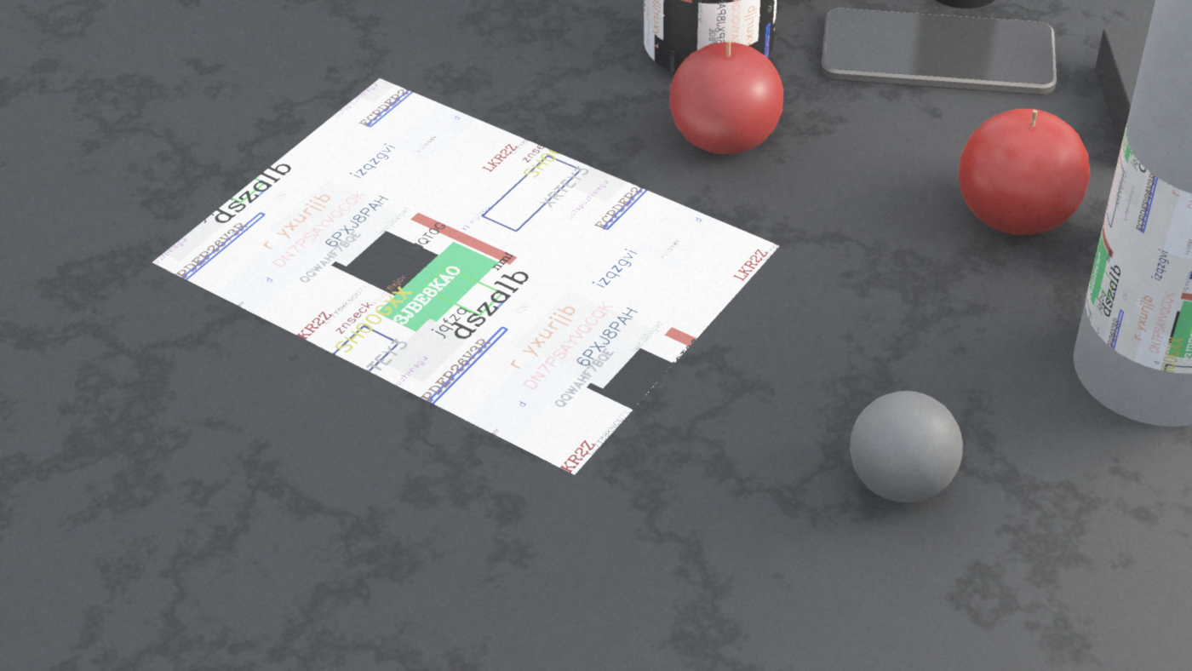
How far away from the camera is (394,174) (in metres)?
1.13

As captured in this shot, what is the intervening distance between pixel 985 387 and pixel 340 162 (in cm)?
41.6

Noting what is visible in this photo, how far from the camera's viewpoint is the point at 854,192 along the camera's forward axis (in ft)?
3.65

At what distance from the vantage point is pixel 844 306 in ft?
3.42

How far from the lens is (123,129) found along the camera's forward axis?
1.17 m

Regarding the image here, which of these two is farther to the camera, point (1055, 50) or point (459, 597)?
point (1055, 50)

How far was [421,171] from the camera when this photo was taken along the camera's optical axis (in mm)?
1134

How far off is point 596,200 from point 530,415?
0.18 meters

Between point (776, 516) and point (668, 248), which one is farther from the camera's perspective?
point (668, 248)

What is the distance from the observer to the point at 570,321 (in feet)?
3.41

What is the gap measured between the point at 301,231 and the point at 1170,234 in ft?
1.62

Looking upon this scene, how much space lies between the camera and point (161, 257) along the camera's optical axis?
1.08 metres

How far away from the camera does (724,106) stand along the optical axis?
109.7cm

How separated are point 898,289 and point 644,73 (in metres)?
0.25

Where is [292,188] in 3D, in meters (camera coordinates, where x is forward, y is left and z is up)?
(1.124, 0.183, 0.089)

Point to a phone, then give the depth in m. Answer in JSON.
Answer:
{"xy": [939, 51], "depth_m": 1.199}

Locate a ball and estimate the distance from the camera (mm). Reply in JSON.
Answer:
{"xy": [906, 446], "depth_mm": 903}

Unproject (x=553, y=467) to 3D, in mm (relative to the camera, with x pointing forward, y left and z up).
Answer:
(962, 22, -68)

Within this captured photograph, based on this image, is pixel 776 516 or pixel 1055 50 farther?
pixel 1055 50
